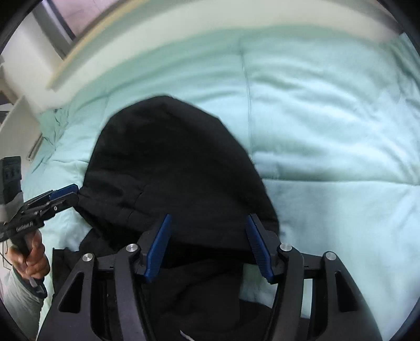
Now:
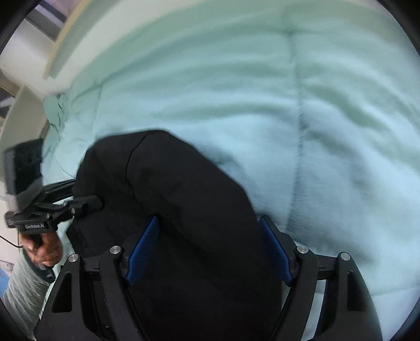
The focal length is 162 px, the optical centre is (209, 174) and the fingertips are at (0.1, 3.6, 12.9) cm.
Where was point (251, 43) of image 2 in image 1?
[218, 59]
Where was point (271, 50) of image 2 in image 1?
[231, 63]
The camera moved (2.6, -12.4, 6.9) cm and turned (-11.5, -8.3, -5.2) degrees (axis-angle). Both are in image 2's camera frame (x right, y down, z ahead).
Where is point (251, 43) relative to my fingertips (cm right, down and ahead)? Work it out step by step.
Same point in image 1: (218, 59)
Lens distortion: too large to triangulate
Estimated depth: about 16.6 cm
Right of the camera: about 6.0 cm
Down from the camera: about -18.5 cm
From the fingertips = (right, down, depth) - fingertips = (6.0, -18.5, 16.6) - (0.1, 3.6, 12.9) = (5.9, -22.1, 3.7) cm
Between the fingers? no
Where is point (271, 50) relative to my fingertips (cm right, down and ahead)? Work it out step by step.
Same point in image 1: (231, 63)
Lens distortion: too large to triangulate
Estimated depth: about 15.5 cm
Right of the camera: about 8.3 cm
Down from the camera: about -16.5 cm
From the fingertips = (right, down, depth) - fingertips = (8.3, -16.5, 15.5) - (0.1, 3.6, 12.9) = (8.2, -20.1, 2.6) cm
Between the fingers? no
